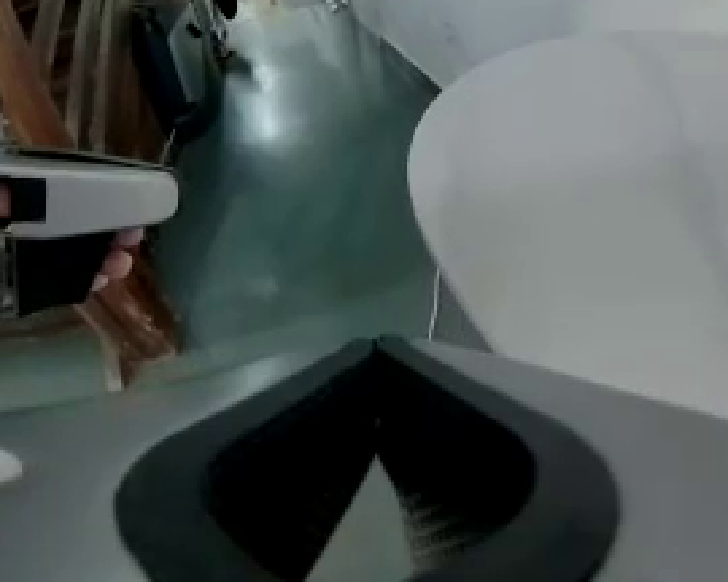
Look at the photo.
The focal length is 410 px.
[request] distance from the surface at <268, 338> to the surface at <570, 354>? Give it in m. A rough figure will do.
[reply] Roughly 1.09 m.
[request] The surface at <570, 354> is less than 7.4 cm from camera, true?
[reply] no
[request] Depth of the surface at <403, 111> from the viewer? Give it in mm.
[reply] It's roughly 1849 mm from the lens.
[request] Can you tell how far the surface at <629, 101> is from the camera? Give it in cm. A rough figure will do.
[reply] Its depth is about 29 cm.
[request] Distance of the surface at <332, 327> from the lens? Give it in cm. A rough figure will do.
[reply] It's about 119 cm away.
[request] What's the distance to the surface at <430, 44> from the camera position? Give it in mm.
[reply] 1687 mm, roughly.
